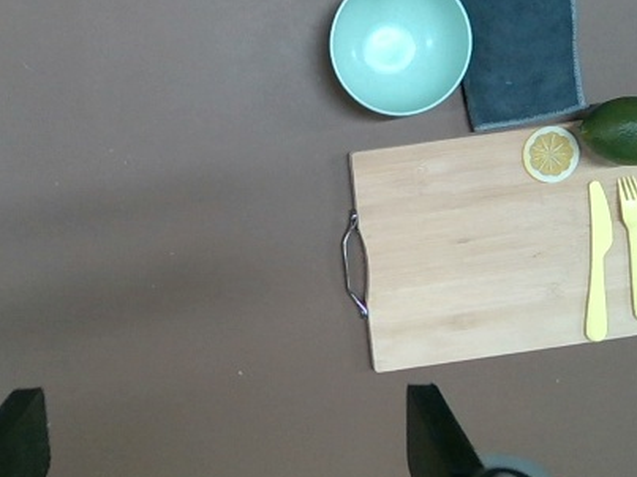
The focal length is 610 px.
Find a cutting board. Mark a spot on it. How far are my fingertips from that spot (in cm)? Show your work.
Where the fingertips would meet: pixel (228, 395), depth: about 16.4 cm
Cutting board: pixel (474, 245), depth: about 63.0 cm
Ahead = object depth - fingertip depth = 63.0 - 16.4 = 46.6 cm
Right of the fingertips: about 22.4 cm
Down from the fingertips: about 1.5 cm
Distance = sqrt(ahead^2 + right^2 + down^2) = sqrt(46.6^2 + 22.4^2 + 1.5^2) = 51.7 cm
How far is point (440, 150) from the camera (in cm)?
61.8
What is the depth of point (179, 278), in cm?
63.2
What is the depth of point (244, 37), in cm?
60.6
